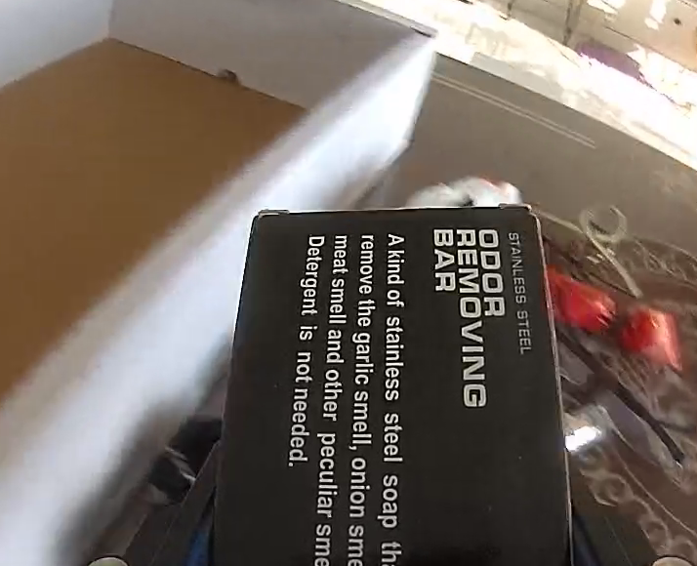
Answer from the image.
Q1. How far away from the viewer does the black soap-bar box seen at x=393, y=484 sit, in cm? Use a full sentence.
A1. The black soap-bar box seen at x=393, y=484 lies at roughly 9.3 cm from the camera.

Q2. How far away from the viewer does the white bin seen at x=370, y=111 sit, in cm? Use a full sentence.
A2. The white bin seen at x=370, y=111 lies at roughly 32.0 cm from the camera.

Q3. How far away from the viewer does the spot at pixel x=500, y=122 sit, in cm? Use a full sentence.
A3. The spot at pixel x=500, y=122 lies at roughly 55.0 cm from the camera.

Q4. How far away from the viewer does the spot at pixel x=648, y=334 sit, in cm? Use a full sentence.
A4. The spot at pixel x=648, y=334 lies at roughly 34.9 cm from the camera.

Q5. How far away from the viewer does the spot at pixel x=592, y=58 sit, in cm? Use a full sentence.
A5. The spot at pixel x=592, y=58 lies at roughly 240.9 cm from the camera.

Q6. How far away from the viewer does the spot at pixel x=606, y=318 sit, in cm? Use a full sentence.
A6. The spot at pixel x=606, y=318 lies at roughly 35.5 cm from the camera.

